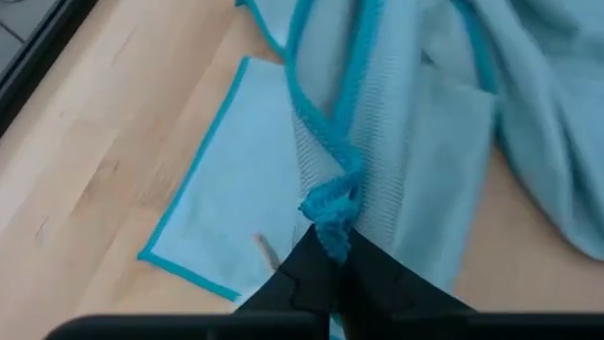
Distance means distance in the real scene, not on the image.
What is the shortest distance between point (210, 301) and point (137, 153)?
0.134 m

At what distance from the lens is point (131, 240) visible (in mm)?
255

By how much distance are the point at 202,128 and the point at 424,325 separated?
0.260 meters

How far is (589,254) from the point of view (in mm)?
196

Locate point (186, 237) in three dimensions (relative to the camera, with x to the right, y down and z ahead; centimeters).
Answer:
(-8.1, 4.8, 24.8)

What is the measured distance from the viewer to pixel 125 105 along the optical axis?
30.6 centimetres

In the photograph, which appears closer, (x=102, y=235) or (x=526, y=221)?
(x=526, y=221)

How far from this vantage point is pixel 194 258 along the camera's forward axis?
241 mm

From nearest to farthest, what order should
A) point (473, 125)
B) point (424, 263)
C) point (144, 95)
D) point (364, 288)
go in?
point (364, 288)
point (424, 263)
point (473, 125)
point (144, 95)

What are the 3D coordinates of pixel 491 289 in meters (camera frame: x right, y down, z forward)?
(0.110, 0.070, 0.206)

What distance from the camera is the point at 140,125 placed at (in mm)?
294

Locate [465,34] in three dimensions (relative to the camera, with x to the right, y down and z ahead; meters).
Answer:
(0.111, -0.092, 0.245)

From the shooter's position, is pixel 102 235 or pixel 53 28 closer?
pixel 102 235

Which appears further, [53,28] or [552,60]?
[53,28]

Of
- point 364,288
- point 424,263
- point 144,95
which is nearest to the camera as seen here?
point 364,288

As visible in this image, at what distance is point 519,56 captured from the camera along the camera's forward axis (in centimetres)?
22.2

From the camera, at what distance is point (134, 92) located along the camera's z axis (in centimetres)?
30.9

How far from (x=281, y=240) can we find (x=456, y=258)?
0.109 m

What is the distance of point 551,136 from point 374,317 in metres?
0.202

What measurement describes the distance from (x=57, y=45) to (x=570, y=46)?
0.429 m

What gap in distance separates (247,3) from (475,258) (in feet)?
0.850

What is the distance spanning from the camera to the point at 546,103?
214 mm

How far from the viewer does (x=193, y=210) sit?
0.255 meters
